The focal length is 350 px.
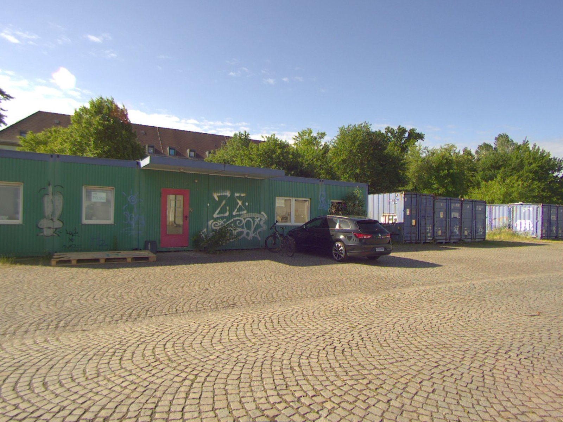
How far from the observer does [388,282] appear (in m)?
8.06

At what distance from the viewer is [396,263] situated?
1101 centimetres

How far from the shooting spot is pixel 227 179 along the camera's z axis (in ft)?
43.9

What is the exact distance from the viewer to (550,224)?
89.0ft

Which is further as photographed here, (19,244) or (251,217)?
(251,217)

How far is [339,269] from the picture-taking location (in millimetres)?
9475

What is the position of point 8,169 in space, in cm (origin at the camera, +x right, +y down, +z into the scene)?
(-781, -114, 970)

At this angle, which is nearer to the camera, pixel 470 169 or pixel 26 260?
pixel 26 260

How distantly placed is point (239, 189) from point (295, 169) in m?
22.2

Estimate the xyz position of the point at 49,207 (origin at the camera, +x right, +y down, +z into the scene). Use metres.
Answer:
(-6.98, -0.11, 10.25)

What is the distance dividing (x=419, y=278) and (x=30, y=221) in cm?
1093

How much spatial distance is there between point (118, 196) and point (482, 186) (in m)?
38.5

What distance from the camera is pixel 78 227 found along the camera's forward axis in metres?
10.7

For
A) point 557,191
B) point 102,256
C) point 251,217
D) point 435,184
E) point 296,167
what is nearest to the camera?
point 102,256

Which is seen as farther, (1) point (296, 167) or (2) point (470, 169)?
(2) point (470, 169)

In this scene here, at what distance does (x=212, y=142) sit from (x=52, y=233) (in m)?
69.3

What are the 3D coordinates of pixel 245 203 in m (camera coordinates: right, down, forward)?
(-1.45, -0.29, 13.88)

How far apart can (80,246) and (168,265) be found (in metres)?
3.47

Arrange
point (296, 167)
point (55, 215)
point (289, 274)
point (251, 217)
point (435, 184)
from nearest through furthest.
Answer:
point (289, 274)
point (55, 215)
point (251, 217)
point (296, 167)
point (435, 184)

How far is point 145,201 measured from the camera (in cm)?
1175

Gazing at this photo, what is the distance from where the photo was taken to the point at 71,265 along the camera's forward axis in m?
8.83

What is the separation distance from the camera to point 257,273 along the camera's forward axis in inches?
333

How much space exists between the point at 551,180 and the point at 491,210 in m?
47.9
